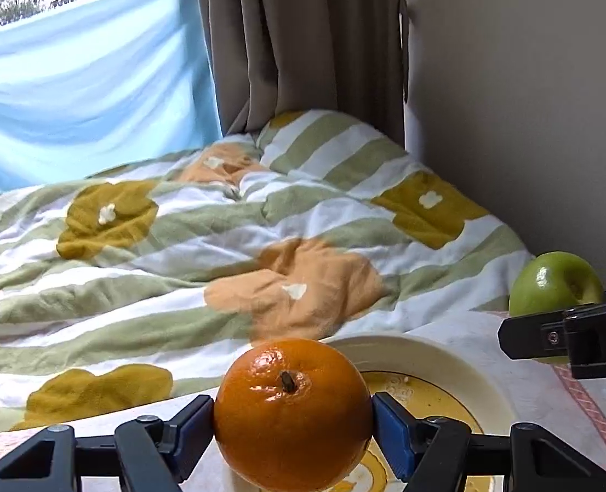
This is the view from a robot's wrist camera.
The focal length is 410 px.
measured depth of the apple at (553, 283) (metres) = 0.154
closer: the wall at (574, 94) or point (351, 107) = wall at (574, 94)
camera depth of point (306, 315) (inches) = 23.8
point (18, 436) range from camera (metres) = 0.284
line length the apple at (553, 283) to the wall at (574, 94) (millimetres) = 788
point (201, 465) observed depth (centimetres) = 25.0
